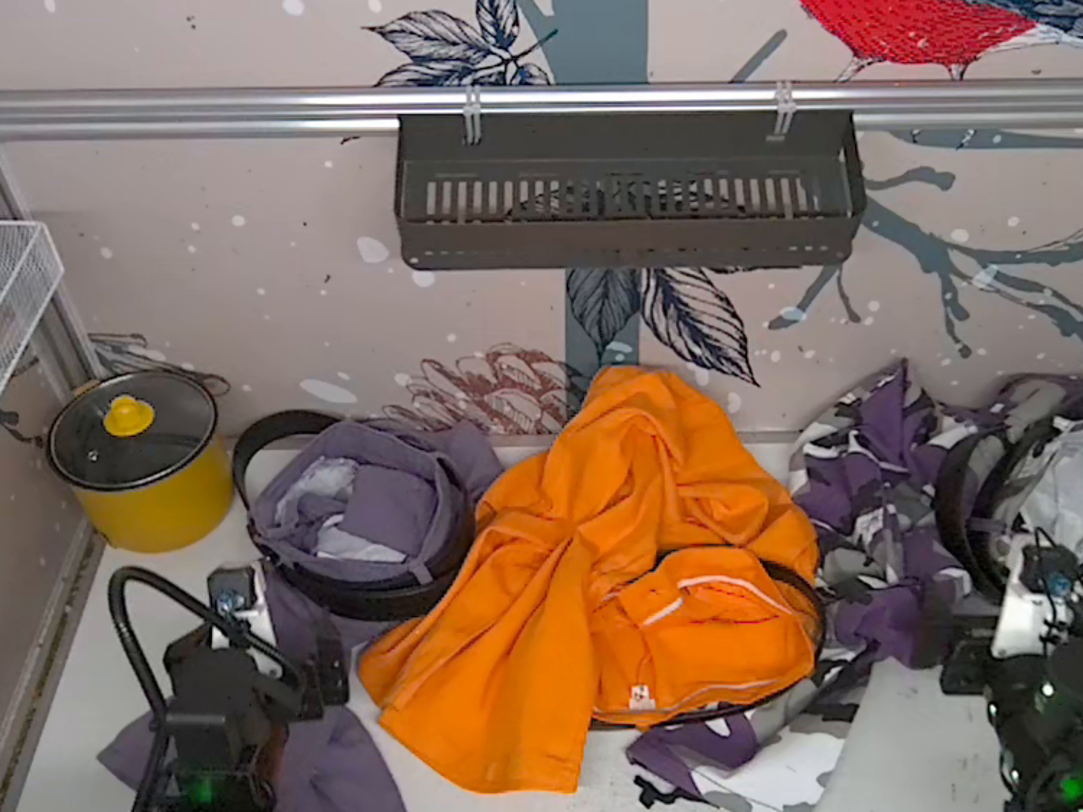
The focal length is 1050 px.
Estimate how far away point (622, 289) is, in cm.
113.1
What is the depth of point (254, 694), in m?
0.71
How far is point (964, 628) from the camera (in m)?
0.79
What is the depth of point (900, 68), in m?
0.95
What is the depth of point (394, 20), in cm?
92.0
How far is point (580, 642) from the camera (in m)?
0.98
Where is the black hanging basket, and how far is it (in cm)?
(514, 192), 108.2 cm
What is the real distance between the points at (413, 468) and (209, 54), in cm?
42.7
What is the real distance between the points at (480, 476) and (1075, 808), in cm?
65.0
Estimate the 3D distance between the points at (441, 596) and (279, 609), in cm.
16.5
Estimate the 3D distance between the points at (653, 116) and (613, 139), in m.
0.04
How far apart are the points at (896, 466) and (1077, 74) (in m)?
0.41
